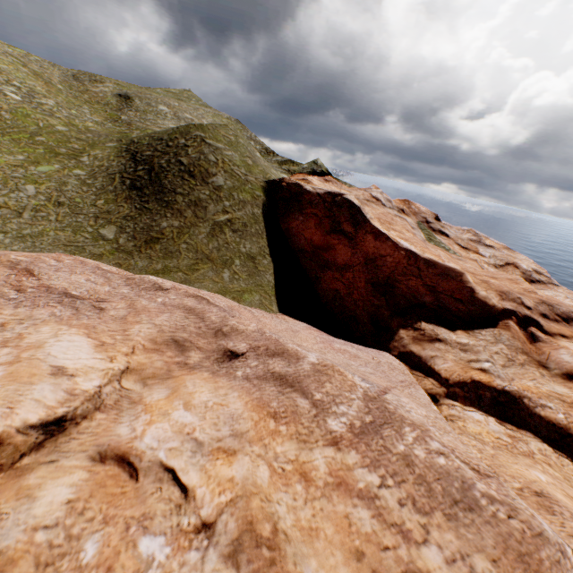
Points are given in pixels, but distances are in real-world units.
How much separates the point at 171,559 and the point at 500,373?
70.0ft

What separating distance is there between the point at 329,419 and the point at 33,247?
2214 centimetres

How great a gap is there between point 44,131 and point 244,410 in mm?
37853

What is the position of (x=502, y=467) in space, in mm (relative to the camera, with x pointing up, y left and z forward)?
(-8558, -10206, 13523)

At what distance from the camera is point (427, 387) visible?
793 inches

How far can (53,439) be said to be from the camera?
410 inches

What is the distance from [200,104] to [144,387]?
83.2 meters

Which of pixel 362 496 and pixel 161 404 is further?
pixel 161 404

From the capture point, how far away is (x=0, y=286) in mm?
14969

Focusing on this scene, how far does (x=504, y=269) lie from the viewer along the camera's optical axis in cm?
3616

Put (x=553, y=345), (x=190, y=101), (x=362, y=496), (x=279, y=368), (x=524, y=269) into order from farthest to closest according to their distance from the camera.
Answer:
(x=190, y=101) → (x=524, y=269) → (x=553, y=345) → (x=279, y=368) → (x=362, y=496)

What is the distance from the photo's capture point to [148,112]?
50.8 m

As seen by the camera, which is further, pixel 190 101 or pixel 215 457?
pixel 190 101

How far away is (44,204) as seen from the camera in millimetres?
22500

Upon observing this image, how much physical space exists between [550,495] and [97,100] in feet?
227

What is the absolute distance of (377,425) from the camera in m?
12.0

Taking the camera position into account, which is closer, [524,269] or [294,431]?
[294,431]

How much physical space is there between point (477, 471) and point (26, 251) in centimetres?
2776

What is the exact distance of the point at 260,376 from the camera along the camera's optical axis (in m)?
13.8

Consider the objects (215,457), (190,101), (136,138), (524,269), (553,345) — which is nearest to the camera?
(215,457)

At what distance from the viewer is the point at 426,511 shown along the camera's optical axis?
379 inches

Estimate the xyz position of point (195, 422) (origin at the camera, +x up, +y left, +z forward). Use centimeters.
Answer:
(-561, 376, 1184)

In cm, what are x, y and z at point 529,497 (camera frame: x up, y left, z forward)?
(-887, -1023, 1205)
